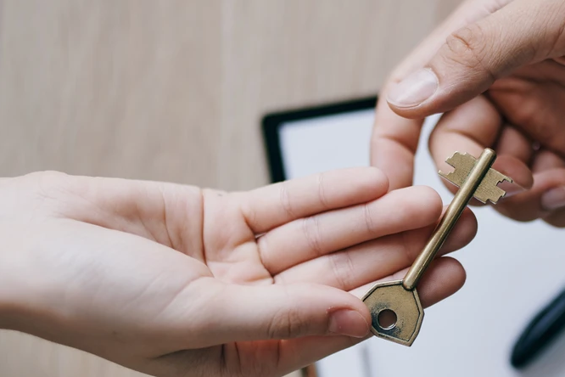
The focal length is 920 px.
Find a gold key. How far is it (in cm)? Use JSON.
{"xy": [403, 294], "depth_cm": 30.6}
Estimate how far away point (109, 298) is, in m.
0.288
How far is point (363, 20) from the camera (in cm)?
40.8
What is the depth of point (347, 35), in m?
0.408
